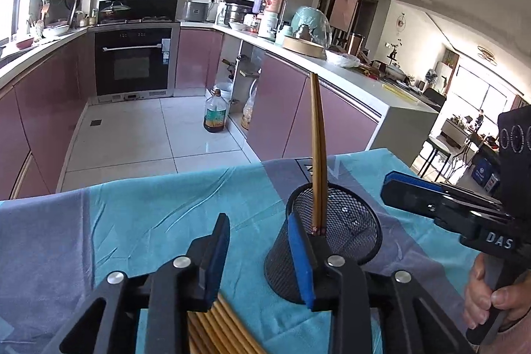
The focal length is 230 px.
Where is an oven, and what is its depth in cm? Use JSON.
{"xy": [134, 55], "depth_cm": 169.6}
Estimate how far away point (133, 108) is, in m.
1.866
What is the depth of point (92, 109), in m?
1.708
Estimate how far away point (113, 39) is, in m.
1.504
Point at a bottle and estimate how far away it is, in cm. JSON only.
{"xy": [215, 107], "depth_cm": 167.3}
